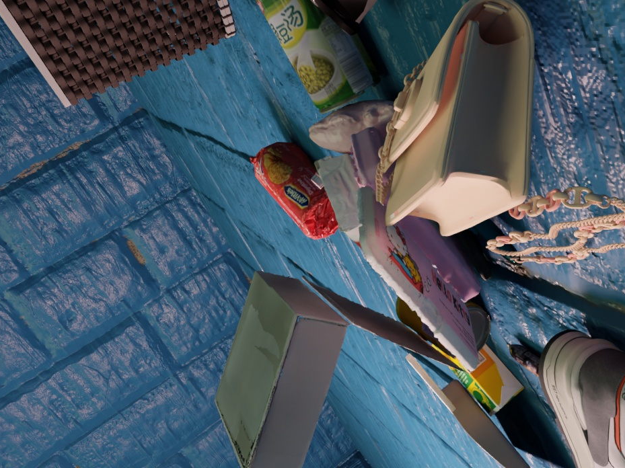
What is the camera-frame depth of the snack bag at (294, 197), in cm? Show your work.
Opposite edges: (264, 147), (335, 233)
Actual size across the view ≈ 16.4 cm
Size in pixels = √((335 − 264)² + (233 − 147)²) = 112 px
Focal length ≈ 620 px
Distance = focal length × actual size ÷ size in pixels = 620 × 16.4 ÷ 112 = 90.8 cm
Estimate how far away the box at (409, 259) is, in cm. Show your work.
Opposite edges: (353, 137), (470, 371)
Actual size across the view ≈ 23.1 cm
Size in pixels = √((470 − 353)² + (371 − 137)²) = 262 px
Distance = focal length × actual size ÷ size in pixels = 620 × 23.1 ÷ 262 = 54.7 cm
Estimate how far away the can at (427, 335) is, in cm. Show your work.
Opposite edges: (397, 316), (489, 321)
Actual size across the view ≈ 10.9 cm
Size in pixels = √((489 − 397)² + (321 − 316)²) = 92 px
Distance = focal length × actual size ÷ size in pixels = 620 × 10.9 ÷ 92 = 73.5 cm
